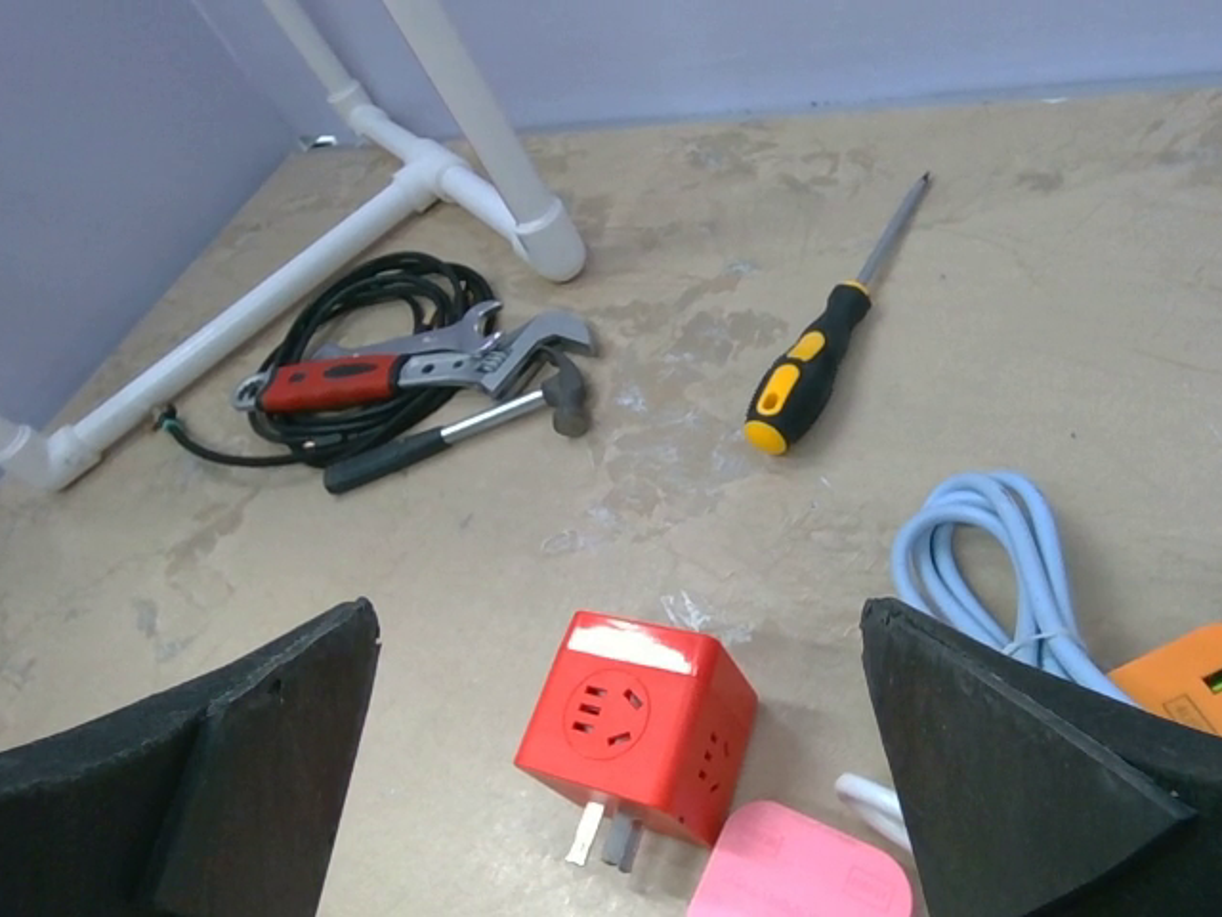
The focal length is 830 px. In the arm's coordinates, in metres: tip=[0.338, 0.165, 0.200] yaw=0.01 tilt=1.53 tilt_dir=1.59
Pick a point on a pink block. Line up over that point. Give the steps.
Pink block: pixel (791, 868)
Spot straight below the gripper: (817, 865)
Offset right in the picture ≈ -0.008 m
Offset up in the picture ≈ 0.000 m
Picture right, in the arm's axes = (cos(yaw), sin(yaw)) = (cos(0.01), sin(0.01)) = (1.000, 0.010)
Picture up, in the arm's axes = (-sin(yaw), cos(yaw)) = (-0.010, 1.000)
Move = offset right * picture right + offset up * picture up = -0.008 * (1.000, 0.010) + 0.000 * (-0.010, 1.000) = (-0.008, 0.000) m
Goal = tip + move = (0.338, 0.165) + (-0.008, 0.000) = (0.330, 0.165) m
Distance to move = sqrt((-0.008)^2 + 0.000^2) = 0.008 m
Lined up before moving (within 0.02 m)? 0.008 < 0.02, so yes
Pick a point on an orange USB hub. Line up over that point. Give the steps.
Orange USB hub: pixel (1213, 682)
Spot straight below the gripper: (817, 865)
Offset right in the picture ≈ 0.124 m
Offset up in the picture ≈ 0.030 m
Picture right, in the arm's axes = (cos(yaw), sin(yaw)) = (cos(0.01), sin(0.01)) = (1.000, 0.010)
Picture up, in the arm's axes = (-sin(yaw), cos(yaw)) = (-0.010, 1.000)
Move = offset right * picture right + offset up * picture up = 0.124 * (1.000, 0.010) + 0.030 * (-0.010, 1.000) = (0.124, 0.031) m
Goal = tip + move = (0.338, 0.165) + (0.124, 0.031) = (0.462, 0.196) m
Distance to move = sqrt(0.124^2 + 0.031^2) = 0.128 m
Lined up before moving (within 0.02 m)? 0.128 >= 0.02, so no
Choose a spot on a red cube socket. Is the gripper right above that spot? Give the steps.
Red cube socket: pixel (634, 744)
Spot straight below the gripper: (817, 865)
Offset right in the picture ≈ -0.045 m
Offset up in the picture ≈ 0.030 m
Picture right, in the arm's axes = (cos(yaw), sin(yaw)) = (cos(0.01), sin(0.01)) = (1.000, 0.010)
Picture up, in the arm's axes = (-sin(yaw), cos(yaw)) = (-0.010, 1.000)
Move = offset right * picture right + offset up * picture up = -0.045 * (1.000, 0.010) + 0.030 * (-0.010, 1.000) = (-0.045, 0.030) m
Goal = tip + move = (0.338, 0.165) + (-0.045, 0.030) = (0.293, 0.195) m
Distance to move = sqrt((-0.045)^2 + 0.030^2) = 0.054 m
Lined up (within 0.02 m)? 0.054 >= 0.02, so no
